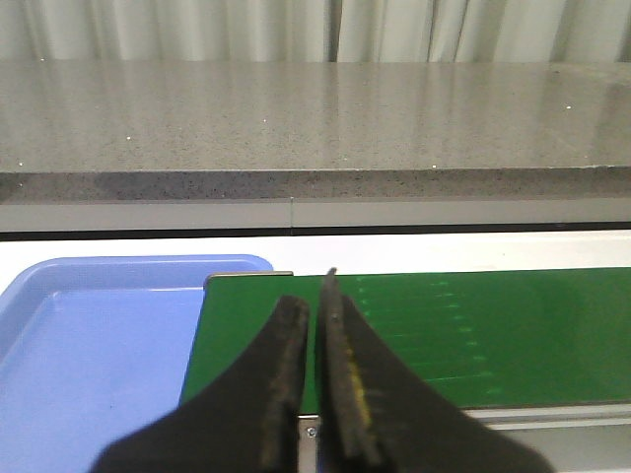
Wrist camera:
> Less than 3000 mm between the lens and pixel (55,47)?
Yes
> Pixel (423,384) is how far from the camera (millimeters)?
It's 77 mm away.
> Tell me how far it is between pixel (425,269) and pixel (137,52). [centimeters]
Looks like 91.6 cm.
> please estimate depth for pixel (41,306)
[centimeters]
Around 50.3 cm.
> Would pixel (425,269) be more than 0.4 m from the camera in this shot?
Yes
